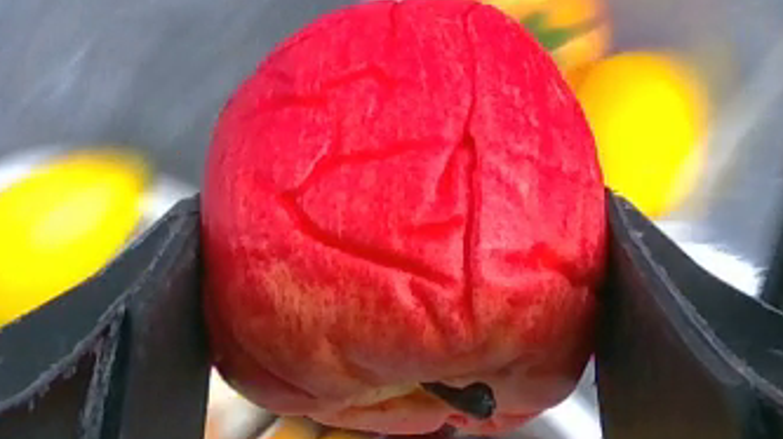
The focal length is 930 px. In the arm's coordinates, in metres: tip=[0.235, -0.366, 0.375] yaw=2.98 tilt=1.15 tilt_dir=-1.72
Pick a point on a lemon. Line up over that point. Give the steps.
Lemon: pixel (43, 233)
Spot straight below the gripper: (409, 217)
Gap right in the image ≈ -0.160 m
Gap up in the image ≈ 0.028 m
Image right, in the arm's axes = (cos(yaw), sin(yaw)) = (cos(2.98), sin(2.98)) = (-0.987, 0.161)
Image up, in the arm's axes = (-sin(yaw), cos(yaw)) = (-0.161, -0.987)
Move = gap right × image right + gap up × image up = -0.160 × (-0.987, 0.161) + 0.028 × (-0.161, -0.987) = (0.153, -0.053) m
Target = tip + move = (0.235, -0.366) + (0.153, -0.053) = (0.388, -0.419) m
Length of the move = √(0.153² + (-0.053)²) = 0.162 m
Lined up before the move (within 0.02 m)? 0.162 ≥ 0.02, so no
